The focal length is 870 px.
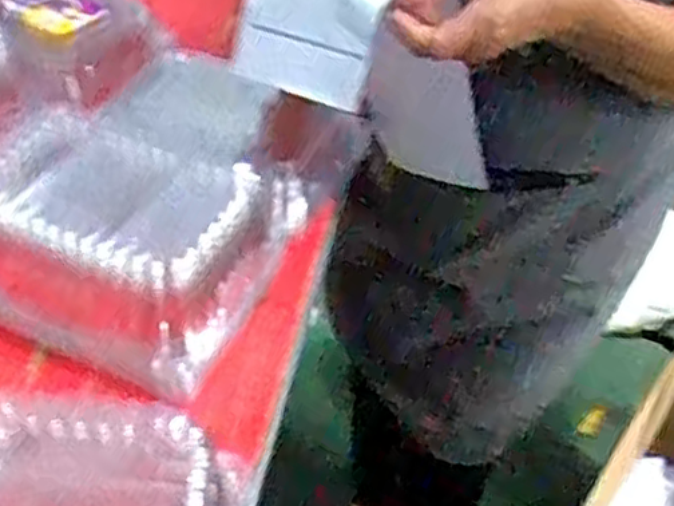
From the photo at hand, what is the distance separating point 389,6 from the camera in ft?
1.952

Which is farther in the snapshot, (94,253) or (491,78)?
(491,78)

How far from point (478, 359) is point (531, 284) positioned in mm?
171

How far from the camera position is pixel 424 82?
740mm

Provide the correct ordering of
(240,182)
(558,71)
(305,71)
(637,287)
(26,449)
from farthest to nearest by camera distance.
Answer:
(637,287), (558,71), (305,71), (240,182), (26,449)

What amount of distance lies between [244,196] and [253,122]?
0.377ft

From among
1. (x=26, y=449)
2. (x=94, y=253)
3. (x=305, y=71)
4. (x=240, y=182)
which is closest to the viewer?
(x=26, y=449)

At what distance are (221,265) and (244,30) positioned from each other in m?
0.205

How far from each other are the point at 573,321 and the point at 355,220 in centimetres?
26.7

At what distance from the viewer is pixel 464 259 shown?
37.09 inches

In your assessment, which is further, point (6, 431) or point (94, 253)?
point (94, 253)

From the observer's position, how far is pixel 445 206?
881mm

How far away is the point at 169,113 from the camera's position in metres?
0.655

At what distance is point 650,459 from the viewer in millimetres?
1397

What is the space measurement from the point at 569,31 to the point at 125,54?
39.0cm

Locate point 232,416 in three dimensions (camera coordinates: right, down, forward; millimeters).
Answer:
(-67, 104, 542)

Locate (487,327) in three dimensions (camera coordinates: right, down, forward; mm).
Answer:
(174, 87, 1025)

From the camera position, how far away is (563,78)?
0.709m

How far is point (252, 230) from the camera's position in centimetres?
58.8

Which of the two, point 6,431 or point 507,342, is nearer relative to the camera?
point 6,431

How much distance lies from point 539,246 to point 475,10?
14.63 inches

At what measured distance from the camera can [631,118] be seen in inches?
29.89

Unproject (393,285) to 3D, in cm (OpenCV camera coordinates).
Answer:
(6.7, 4.0, 104.8)
